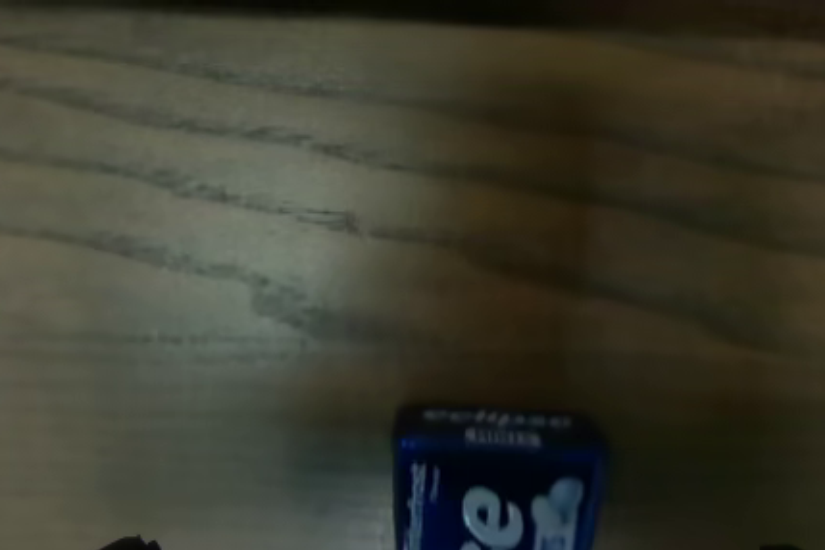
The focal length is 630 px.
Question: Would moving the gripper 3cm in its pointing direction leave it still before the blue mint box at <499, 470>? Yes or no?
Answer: No.

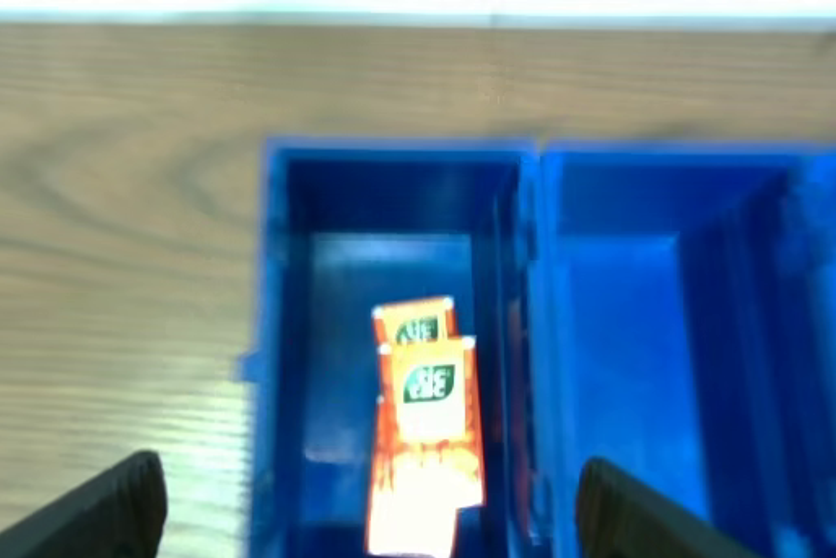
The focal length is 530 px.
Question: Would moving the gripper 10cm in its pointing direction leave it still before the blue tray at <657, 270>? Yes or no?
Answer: Yes.

